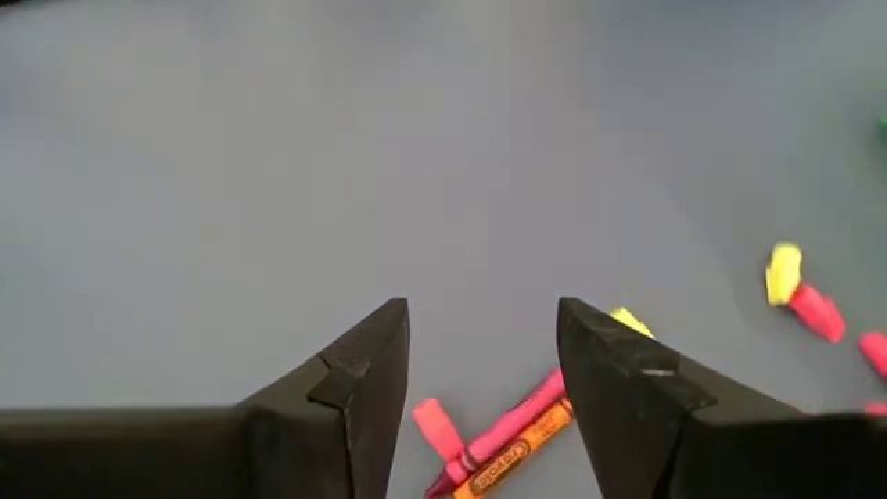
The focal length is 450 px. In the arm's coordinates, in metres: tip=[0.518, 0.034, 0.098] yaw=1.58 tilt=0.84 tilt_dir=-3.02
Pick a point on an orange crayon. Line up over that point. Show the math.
Orange crayon: pixel (556, 417)
Spot straight below the gripper: (493, 392)
Error right in the image ≈ 0.025 m
Error up in the image ≈ -0.011 m
Image right, in the arm's axes = (cos(yaw), sin(yaw)) = (cos(1.58), sin(1.58)) = (-0.009, 1.000)
Image up, in the arm's axes = (-sin(yaw), cos(yaw)) = (-1.000, -0.009)
Move = error right · image right + error up · image up = 0.025 · (-0.009, 1.000) + (-0.011) · (-1.000, -0.009) = (0.011, 0.025) m
Target = tip + move = (0.518, 0.034) + (0.011, 0.025) = (0.529, 0.059) m
Distance to move = √(0.011² + 0.025²) = 0.027 m
Already lined up (within 0.02 m)? 0.027 ≥ 0.02, so no
